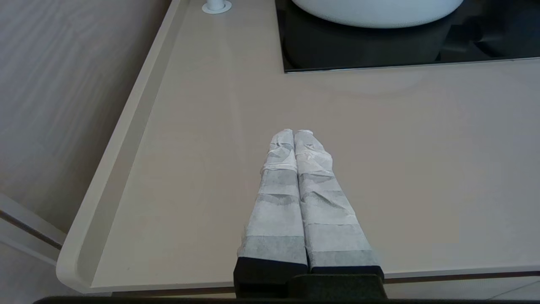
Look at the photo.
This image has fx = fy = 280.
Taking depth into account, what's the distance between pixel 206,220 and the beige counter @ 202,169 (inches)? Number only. 2.3
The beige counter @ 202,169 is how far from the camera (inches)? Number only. 11.3
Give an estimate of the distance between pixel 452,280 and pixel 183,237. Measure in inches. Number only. 8.9
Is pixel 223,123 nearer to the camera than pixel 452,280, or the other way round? pixel 452,280
